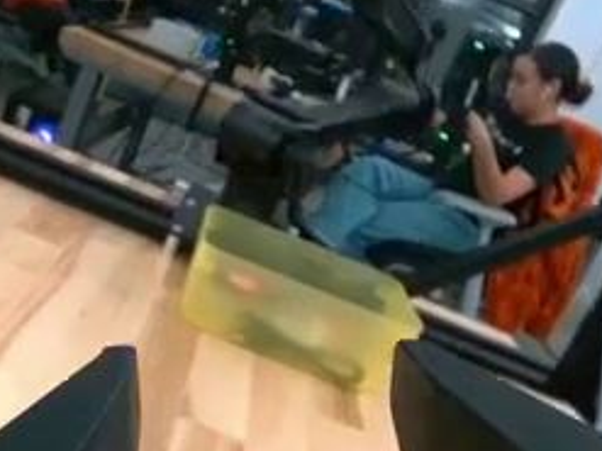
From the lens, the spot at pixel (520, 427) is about 8.1 cm away.
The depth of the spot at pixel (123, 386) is 8.9 cm.
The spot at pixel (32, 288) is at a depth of 53.9 cm.
